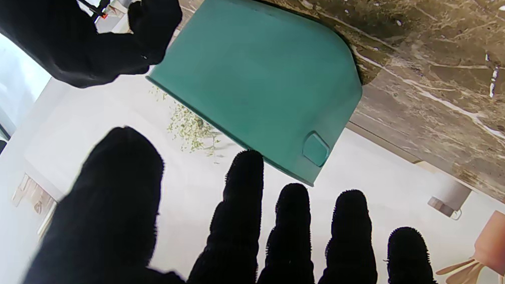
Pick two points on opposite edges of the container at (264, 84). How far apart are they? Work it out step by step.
Physical size: about 14.4 cm
Opposite edges: (227, 135), (303, 16)
Size in pixels = sqrt((303 - 227)^2 + (135 - 16)^2) = 141 px
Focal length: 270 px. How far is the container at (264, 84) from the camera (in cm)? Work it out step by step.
Distance from the camera = focal length * physical size / size in pixels = 270 * 14.4 / 141 = 27.6 cm
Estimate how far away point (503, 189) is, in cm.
38.5
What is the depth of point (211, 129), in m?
0.758
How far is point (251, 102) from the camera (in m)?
0.265
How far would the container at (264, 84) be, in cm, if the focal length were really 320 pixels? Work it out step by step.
Distance from the camera = focal length * physical size / size in pixels = 320 * 14.4 / 141 = 32.7 cm
